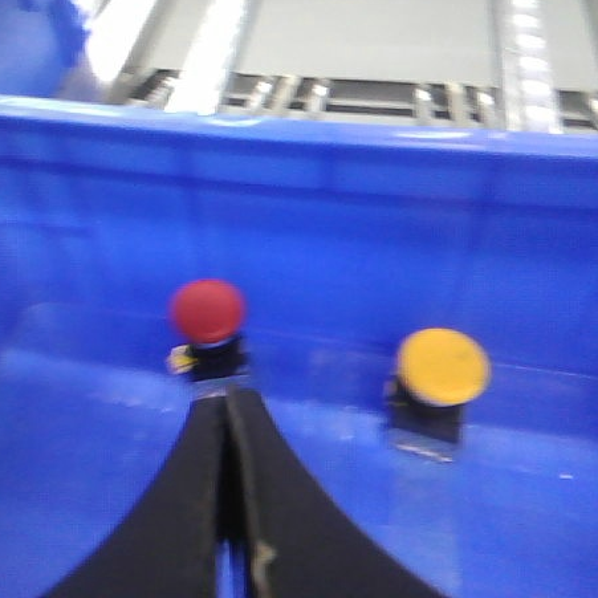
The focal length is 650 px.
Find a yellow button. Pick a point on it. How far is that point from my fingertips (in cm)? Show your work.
Where the fingertips would meet: at (228, 442), depth ≈ 11.7 cm
Yellow button: at (444, 366), depth ≈ 27.8 cm
Forward = object depth − fingertip depth = 27.8 − 11.7 = 16.1 cm
Right of the fingertips ≈ 9.3 cm
Down from the fingertips ≈ 1.1 cm
Total distance = √(forward² + right² + down²) = √(16.1² + 9.3² + 1.1²) = 18.6 cm
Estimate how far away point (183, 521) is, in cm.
7.6
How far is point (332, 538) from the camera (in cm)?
7.1
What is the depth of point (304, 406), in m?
0.34
